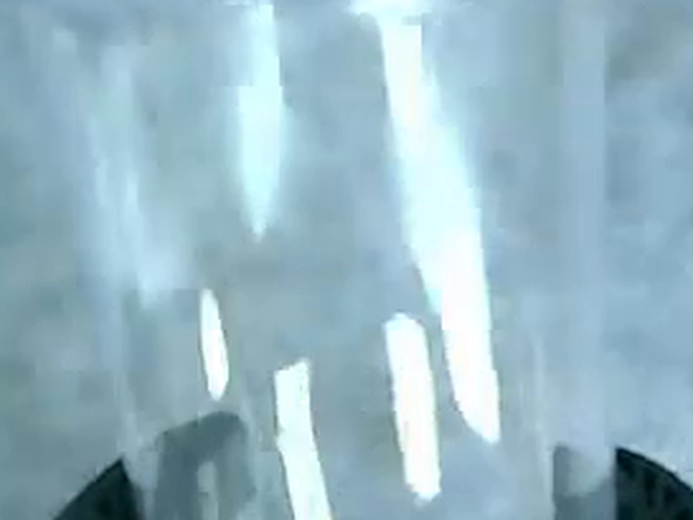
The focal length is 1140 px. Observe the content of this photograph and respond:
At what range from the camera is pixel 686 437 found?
0.158 m

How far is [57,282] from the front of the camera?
0.151 metres

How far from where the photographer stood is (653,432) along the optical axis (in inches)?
6.23

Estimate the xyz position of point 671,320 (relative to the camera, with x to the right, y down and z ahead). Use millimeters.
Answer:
(44, 8, 151)

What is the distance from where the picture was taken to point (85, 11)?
13.9cm

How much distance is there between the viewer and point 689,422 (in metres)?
0.157

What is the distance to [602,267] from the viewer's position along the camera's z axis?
14.4cm

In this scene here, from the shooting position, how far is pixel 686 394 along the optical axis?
155mm

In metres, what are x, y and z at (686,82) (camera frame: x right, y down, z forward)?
(0.042, -0.022, 0.137)

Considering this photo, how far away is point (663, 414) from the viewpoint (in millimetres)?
157

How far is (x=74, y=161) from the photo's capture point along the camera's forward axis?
0.141 meters

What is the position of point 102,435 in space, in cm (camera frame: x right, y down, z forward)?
(-3.4, 2.5, 16.4)
